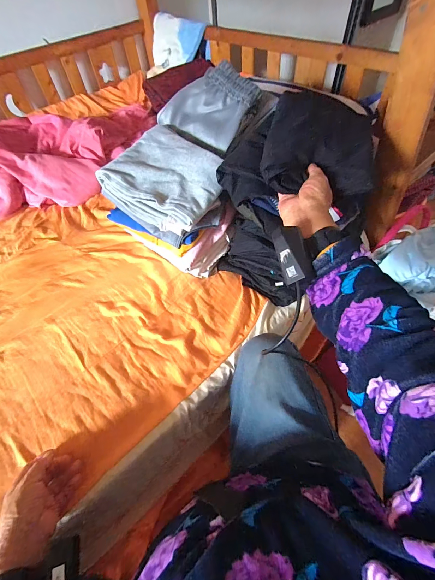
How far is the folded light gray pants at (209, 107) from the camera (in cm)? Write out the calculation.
Opposite edges: (232, 65), (181, 136)
Actual size ~ 18.3 cm
Size in pixels = sqrt((232 - 181)**2 + (136 - 65)**2) = 87 px
Focal length ~ 270 px
Distance = focal length * actual size / size in pixels = 270 * 18.3 / 87 = 56.8 cm
